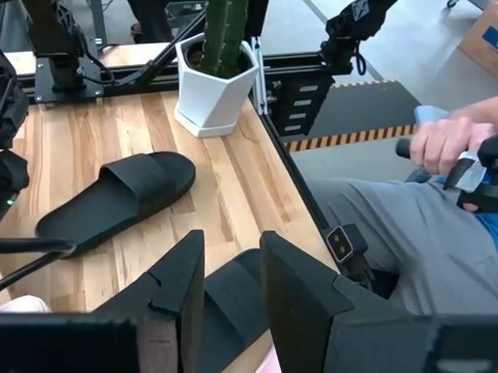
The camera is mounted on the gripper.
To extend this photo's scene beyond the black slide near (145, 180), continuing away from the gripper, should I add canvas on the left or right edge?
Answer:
Left
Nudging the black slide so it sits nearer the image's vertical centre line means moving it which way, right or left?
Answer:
Right
